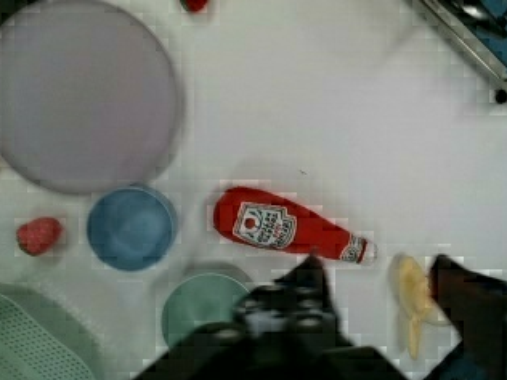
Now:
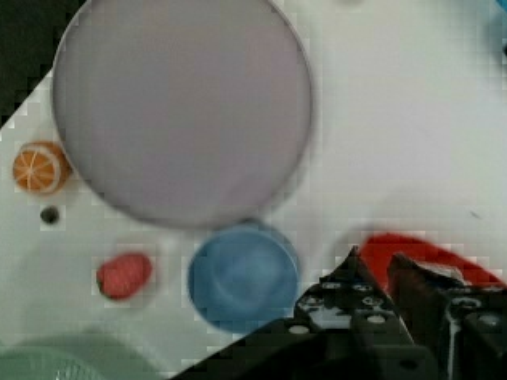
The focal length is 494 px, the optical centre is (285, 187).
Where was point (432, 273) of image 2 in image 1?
on the gripper
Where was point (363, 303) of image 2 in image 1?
on the gripper
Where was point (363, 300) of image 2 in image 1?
on the gripper
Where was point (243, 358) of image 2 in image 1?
on the gripper
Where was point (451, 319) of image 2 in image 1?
on the gripper
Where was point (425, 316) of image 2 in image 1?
on the gripper
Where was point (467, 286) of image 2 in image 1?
on the gripper
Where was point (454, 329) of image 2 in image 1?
on the gripper
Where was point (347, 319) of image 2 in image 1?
on the gripper
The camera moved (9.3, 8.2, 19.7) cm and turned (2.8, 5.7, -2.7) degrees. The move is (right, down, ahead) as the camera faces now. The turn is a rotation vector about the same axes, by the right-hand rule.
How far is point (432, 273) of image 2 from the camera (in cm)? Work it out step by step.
In image 1: it moves with the camera, so can't triangulate
Depth by eye: about 15.1 cm
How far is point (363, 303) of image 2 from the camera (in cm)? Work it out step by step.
In image 1: it moves with the camera, so can't triangulate
Depth by eye: about 12.3 cm
